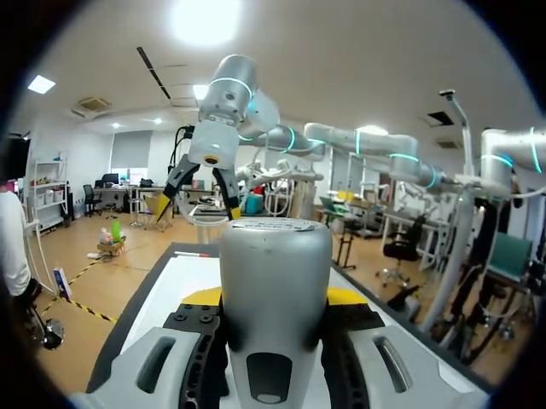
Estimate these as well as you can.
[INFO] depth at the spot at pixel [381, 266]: 2.4 metres
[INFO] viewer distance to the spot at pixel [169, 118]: 3.5 metres
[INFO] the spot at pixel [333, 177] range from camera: 4.9 metres
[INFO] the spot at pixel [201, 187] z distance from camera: 4.7 metres
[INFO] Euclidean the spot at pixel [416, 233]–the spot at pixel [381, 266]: 0.9 metres
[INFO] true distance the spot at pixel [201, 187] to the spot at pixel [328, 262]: 5.1 metres
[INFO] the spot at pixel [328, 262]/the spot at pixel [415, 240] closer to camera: the spot at pixel [328, 262]
